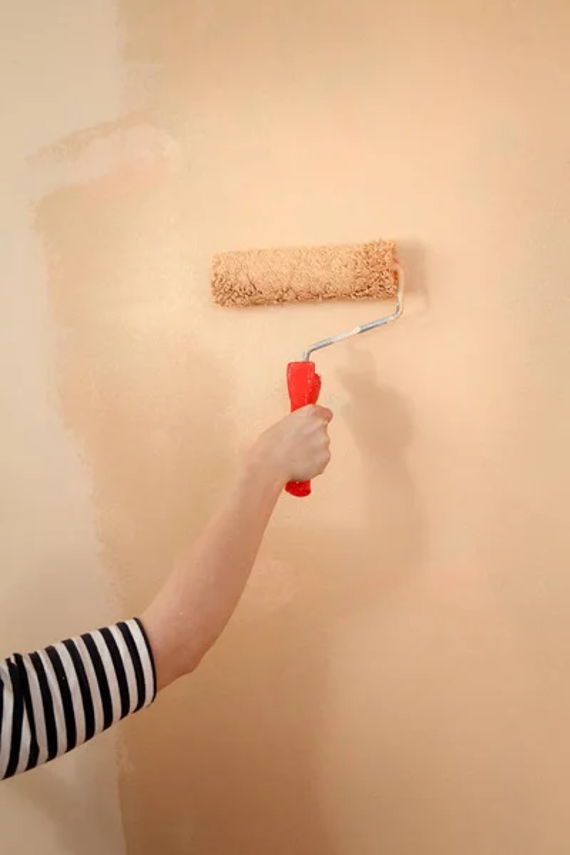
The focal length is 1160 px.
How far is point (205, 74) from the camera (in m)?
1.218
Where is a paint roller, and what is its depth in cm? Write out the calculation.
Location: (311, 287)
Edges: (220, 304), (396, 258)
Apparent size = sqrt((396 - 220)^2 + (304 - 258)^2) = 182 px
Real size ≈ 18.6 cm
Distance from the camera = focal length * real size / apparent size = 1160 * 18.6 / 182 = 118.5 cm
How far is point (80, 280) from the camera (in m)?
1.259
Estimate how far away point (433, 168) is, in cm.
118.1
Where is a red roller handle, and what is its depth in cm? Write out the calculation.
Location: (298, 399)
Edges: (299, 498), (302, 362)
Apparent size = sqrt((302 - 299)^2 + (498 - 362)^2) = 136 px
Real size ≈ 13.3 cm
Distance from the camera = focal length * real size / apparent size = 1160 * 13.3 / 136 = 113.4 cm
